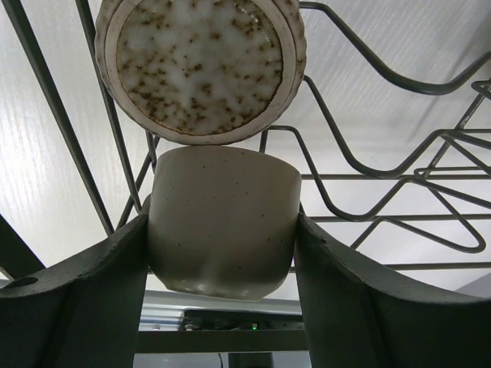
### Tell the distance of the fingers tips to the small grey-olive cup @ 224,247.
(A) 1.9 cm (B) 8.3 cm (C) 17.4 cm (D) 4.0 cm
(D) 4.0 cm

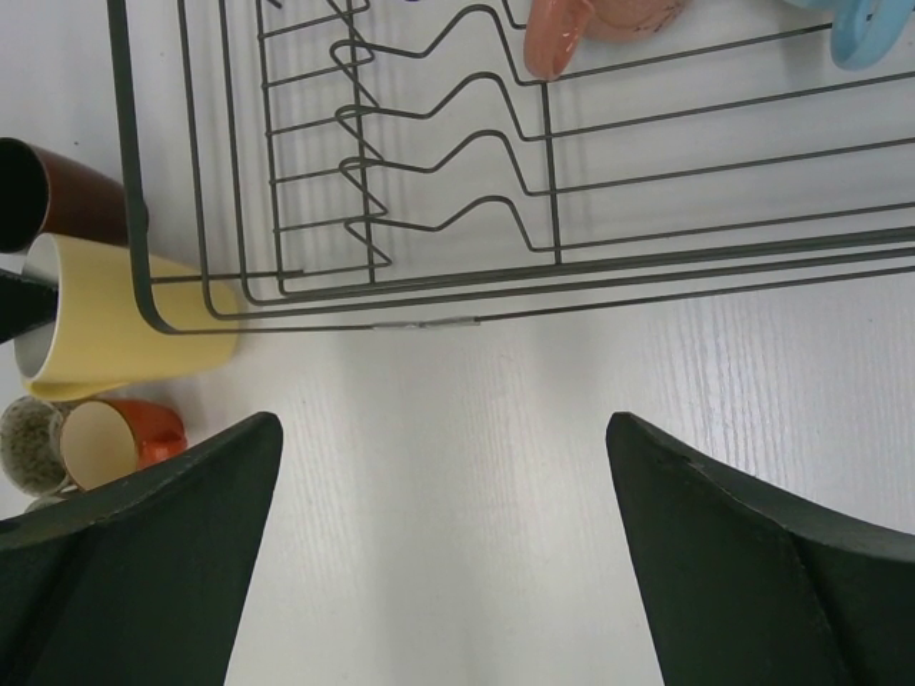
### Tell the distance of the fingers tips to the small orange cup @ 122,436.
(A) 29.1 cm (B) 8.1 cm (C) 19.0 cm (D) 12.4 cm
(A) 29.1 cm

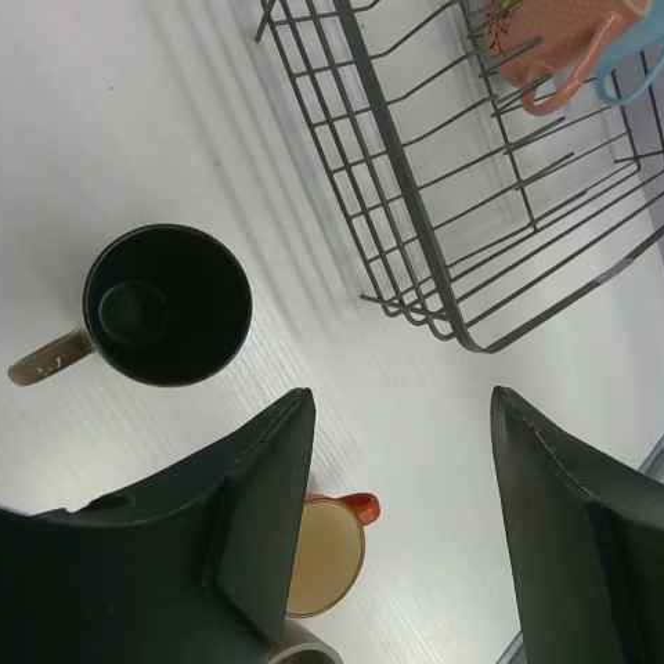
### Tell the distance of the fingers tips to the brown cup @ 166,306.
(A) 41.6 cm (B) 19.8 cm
(B) 19.8 cm

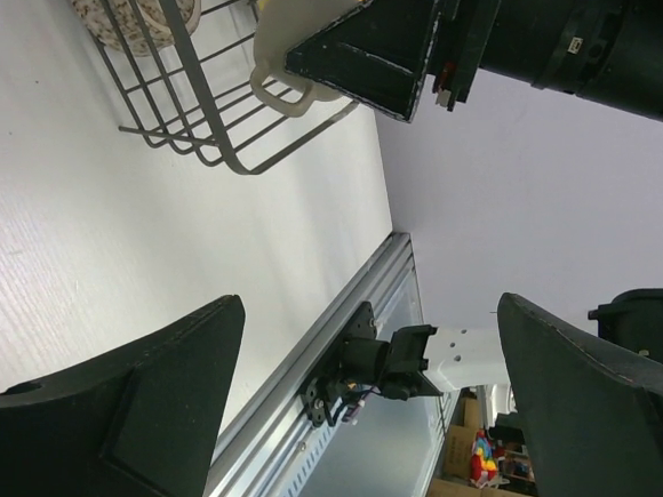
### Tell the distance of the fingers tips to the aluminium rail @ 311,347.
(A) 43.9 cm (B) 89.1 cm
(A) 43.9 cm

